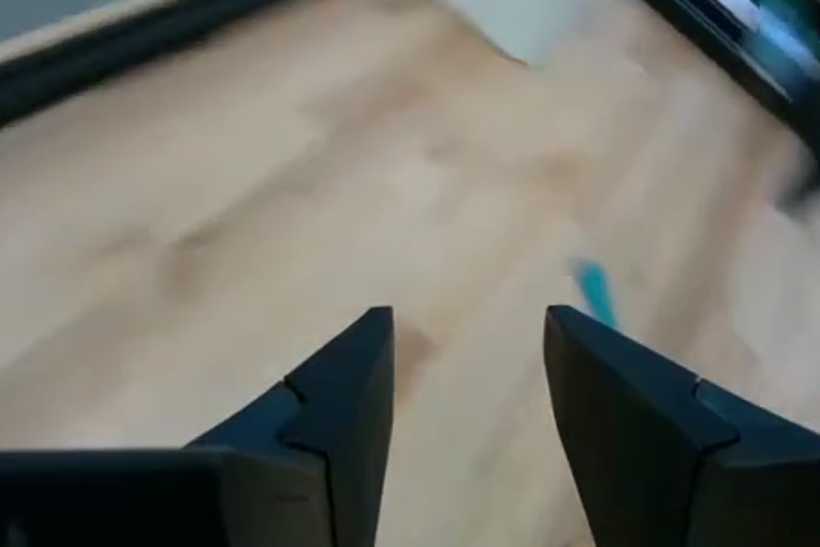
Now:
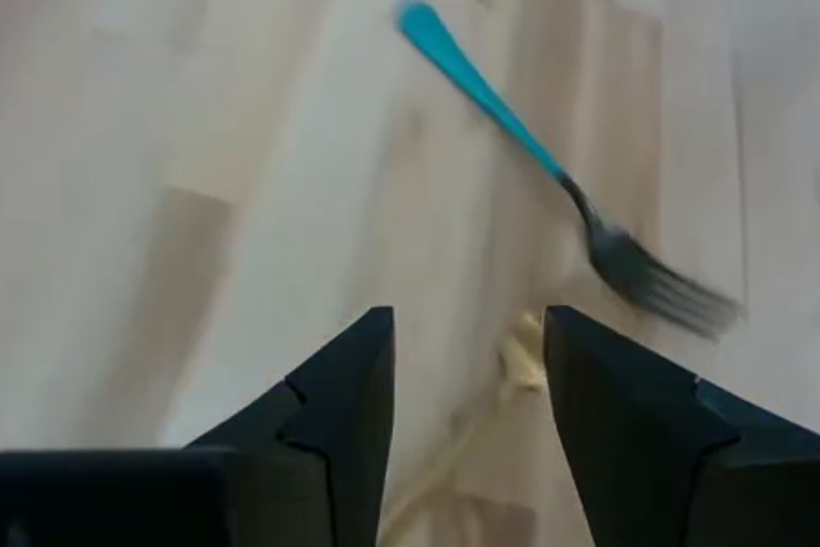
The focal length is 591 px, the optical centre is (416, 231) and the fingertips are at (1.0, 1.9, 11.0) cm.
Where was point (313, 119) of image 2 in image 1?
[501, 310]
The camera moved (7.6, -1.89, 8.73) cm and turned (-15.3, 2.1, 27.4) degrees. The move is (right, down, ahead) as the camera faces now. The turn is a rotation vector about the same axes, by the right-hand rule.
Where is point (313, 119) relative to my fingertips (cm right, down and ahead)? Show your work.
Match in image 1: (501, 310)
Lens distortion: small
Corrected for the turn = (501, 310) rotated by (15.3, -2.1, -27.4) degrees = (470, 114)
Disparity in x = 470 - 313 = 157 px
Pixels from centre = 470 - 416 = 54 px
Depth = (focal length * move right - pixels from centre * move ahead) / disparity = (591 * 7.6 - 54 * 8.73) / 157 = (4491.6 - 471.42) / 157 = 4020.18 / 157 = 25.6 cm
Right of the camera = (x - centre x) * depth / focal length = (313 - 416) * 25.6 / 591 = -4.5 cm
Down from the camera = (y - centre y) * depth / focal length = (119 - 231) * 25.6 / 591 = -4.9 cm
From the fingertips = (right, down, depth) - fingertips = (-4.5, -4.9, 25.6) - (1.0, 1.9, 11.0) = (-5.5, -6.8, 14.6) cm
Would closing now pinch that exact spot? no
